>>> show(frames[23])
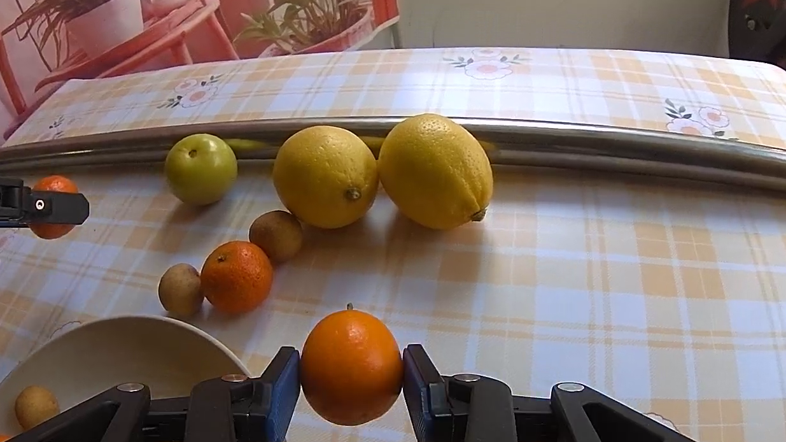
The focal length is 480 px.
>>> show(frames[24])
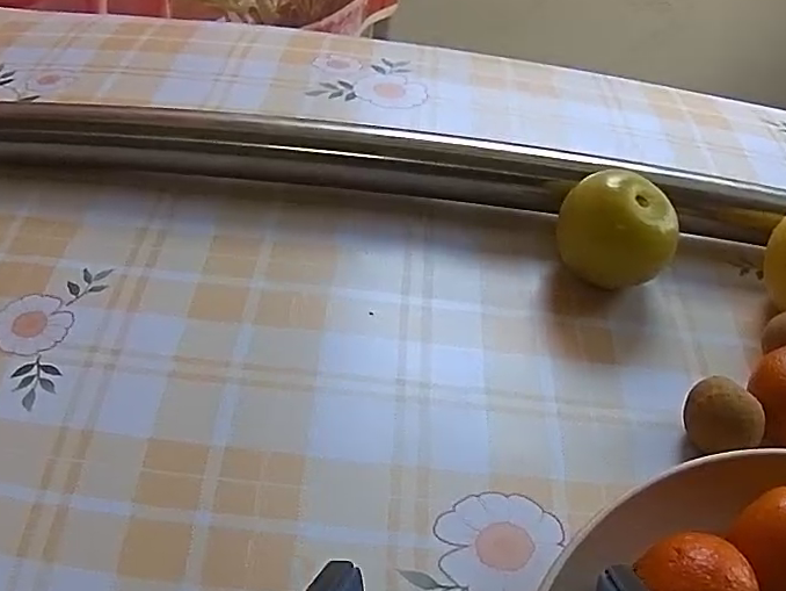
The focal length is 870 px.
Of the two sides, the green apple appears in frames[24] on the right.
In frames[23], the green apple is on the left.
